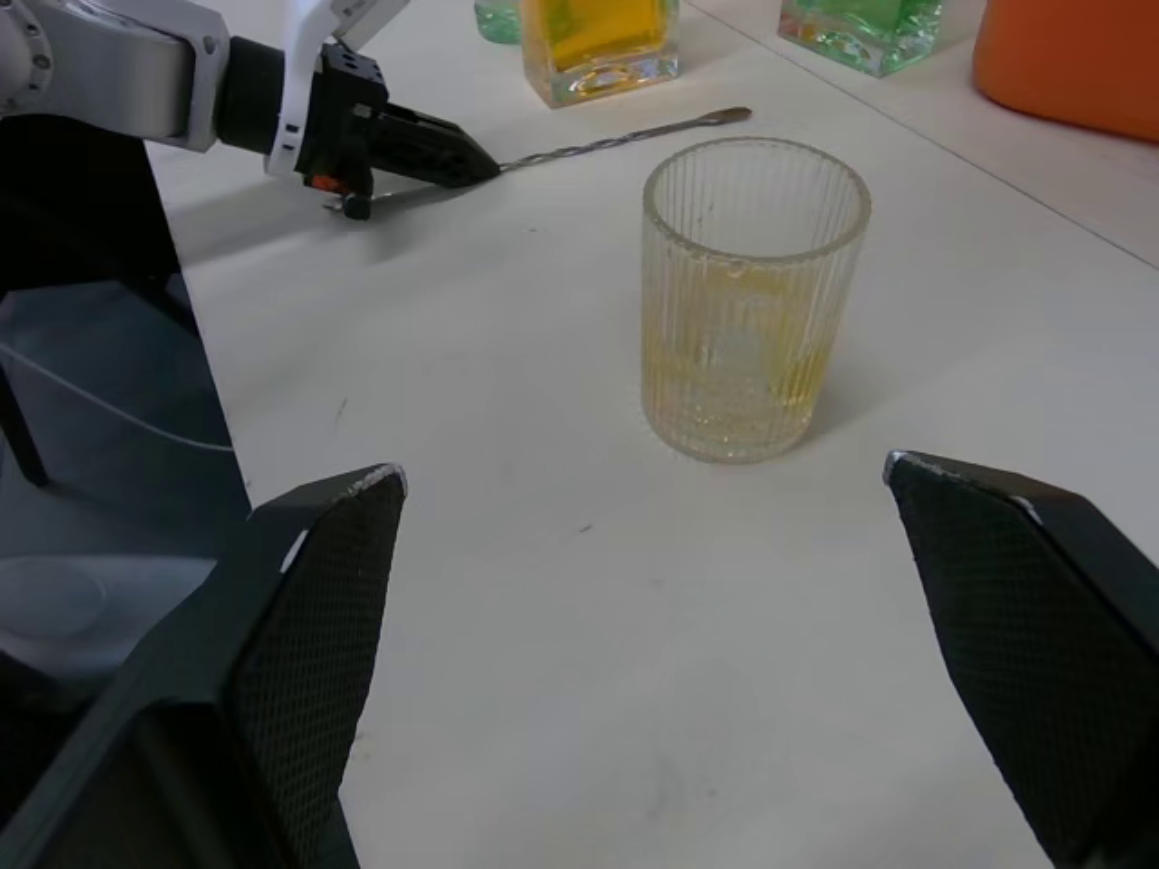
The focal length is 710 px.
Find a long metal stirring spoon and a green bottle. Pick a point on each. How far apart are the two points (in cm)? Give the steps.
Long metal stirring spoon: at (727, 116), depth ~ 42.9 cm
Green bottle: at (875, 37), depth ~ 44.2 cm
Gap in the image plane ~ 11.3 cm
Depth gap = 44.2 - 42.9 = 1.3 cm
Straight-line distance = sqrt(gap in the image plane**2 + depth gap**2) = sqrt(11.3**2 + 1.3**2) = 11.4 cm
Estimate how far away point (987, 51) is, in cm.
40.4
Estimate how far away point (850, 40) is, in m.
0.454
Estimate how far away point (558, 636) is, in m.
0.226
